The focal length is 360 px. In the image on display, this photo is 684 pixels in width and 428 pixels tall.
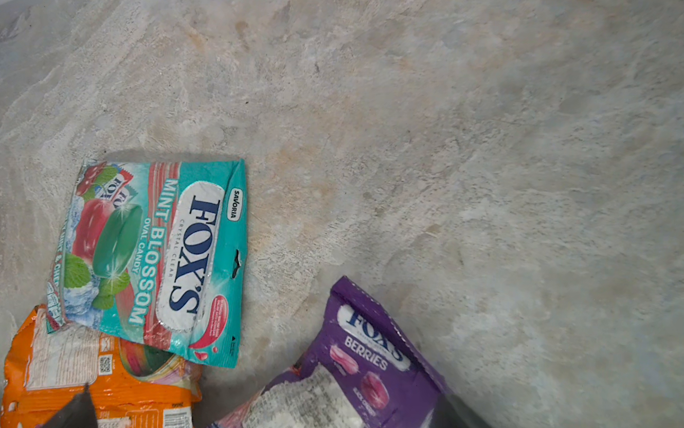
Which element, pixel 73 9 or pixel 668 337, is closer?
pixel 668 337

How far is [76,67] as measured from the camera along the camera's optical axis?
0.303 metres

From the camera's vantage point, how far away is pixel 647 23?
0.857 feet

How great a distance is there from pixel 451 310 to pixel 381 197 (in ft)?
0.256

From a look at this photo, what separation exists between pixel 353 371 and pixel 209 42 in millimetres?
268

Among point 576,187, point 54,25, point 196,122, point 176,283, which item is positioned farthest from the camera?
point 54,25

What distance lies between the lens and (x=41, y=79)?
0.305m

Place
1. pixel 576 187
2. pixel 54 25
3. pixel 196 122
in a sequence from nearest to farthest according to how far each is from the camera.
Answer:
pixel 576 187, pixel 196 122, pixel 54 25

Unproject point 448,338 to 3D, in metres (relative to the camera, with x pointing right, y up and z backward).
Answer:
(0.060, -0.070, -0.232)

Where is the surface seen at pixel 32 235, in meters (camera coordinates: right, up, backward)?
(-0.278, -0.018, -0.270)

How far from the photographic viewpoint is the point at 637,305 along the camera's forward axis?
0.230m

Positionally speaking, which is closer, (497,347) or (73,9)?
(497,347)

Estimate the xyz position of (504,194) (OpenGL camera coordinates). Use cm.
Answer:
(9.6, 1.1, -24.7)

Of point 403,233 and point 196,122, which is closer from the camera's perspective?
point 403,233

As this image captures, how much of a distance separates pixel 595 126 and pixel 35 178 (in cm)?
43.4

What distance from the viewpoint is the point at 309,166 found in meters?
0.261

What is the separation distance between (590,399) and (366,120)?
195 mm

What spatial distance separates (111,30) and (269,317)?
299 mm

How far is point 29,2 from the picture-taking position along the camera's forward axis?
33.3cm

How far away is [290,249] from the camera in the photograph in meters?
0.250

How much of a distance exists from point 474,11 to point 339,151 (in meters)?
0.130

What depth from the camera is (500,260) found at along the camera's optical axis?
0.783ft

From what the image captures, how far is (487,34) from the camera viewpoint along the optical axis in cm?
27.0
